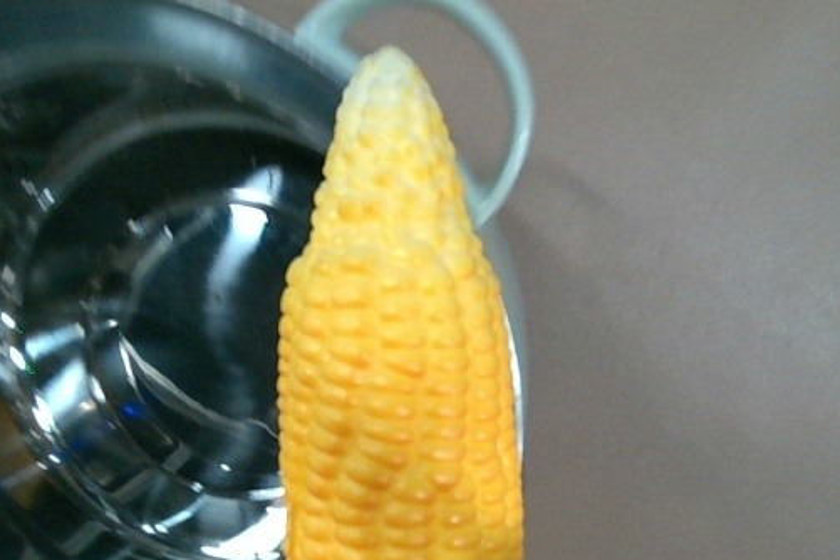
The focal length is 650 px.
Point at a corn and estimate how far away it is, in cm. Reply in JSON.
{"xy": [399, 463], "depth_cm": 10.0}
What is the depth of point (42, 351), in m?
0.261
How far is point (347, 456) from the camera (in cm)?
10.0
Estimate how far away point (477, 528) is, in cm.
10.5
